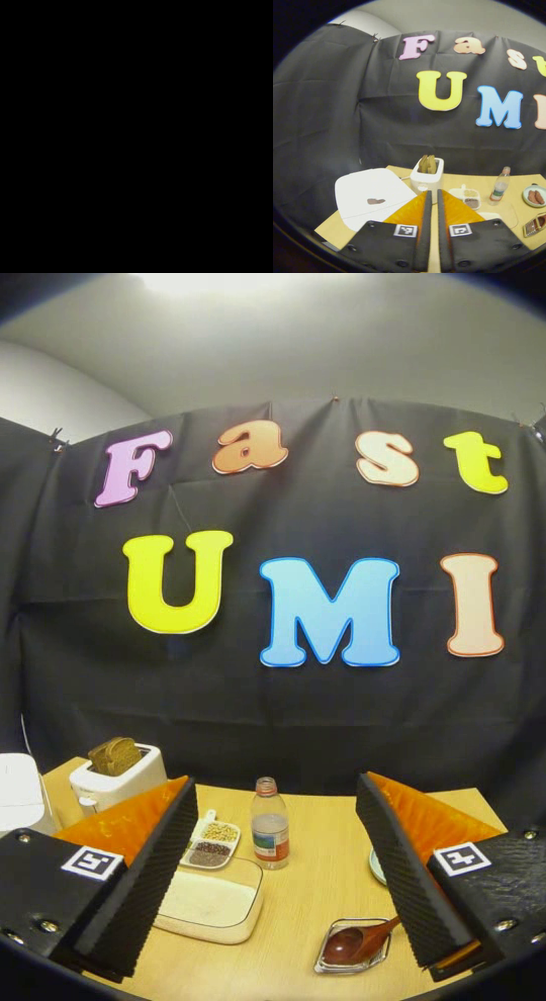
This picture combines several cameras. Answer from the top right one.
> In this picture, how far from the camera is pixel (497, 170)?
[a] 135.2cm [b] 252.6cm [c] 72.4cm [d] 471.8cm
c
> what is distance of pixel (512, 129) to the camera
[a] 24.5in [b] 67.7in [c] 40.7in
a
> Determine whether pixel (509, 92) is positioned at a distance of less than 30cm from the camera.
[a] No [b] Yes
a
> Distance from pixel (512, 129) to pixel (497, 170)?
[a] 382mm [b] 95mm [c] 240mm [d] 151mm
a
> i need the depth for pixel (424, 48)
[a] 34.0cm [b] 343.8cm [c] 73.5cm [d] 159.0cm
c
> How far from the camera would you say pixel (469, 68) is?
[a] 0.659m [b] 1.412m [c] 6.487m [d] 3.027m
a
